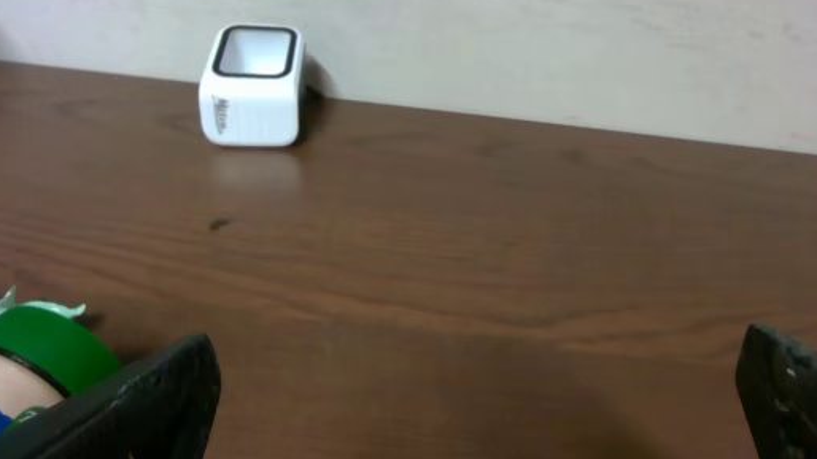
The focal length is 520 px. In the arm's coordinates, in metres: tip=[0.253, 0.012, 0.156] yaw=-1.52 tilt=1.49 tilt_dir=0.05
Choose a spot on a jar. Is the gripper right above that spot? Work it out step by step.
Jar: at (37, 358)
Spot straight below the gripper: below the image
Gap right in the image ≈ -0.168 m
Gap up in the image ≈ 0.079 m
Image right, in the arm's axes = (cos(yaw), sin(yaw)) = (cos(-1.52), sin(-1.52)) = (0.051, -0.999)
Image up, in the arm's axes = (-sin(yaw), cos(yaw)) = (0.999, 0.051)
Move = gap right × image right + gap up × image up = -0.168 × (0.051, -0.999) + 0.079 × (0.999, 0.051) = (0.070, 0.172) m
Goal = tip + move = (0.253, 0.012) + (0.070, 0.172) = (0.323, 0.184) m
Length of the move = √(0.070² + 0.172²) = 0.186 m
Lined up (within 0.02 m)? 0.186 ≥ 0.02, so no
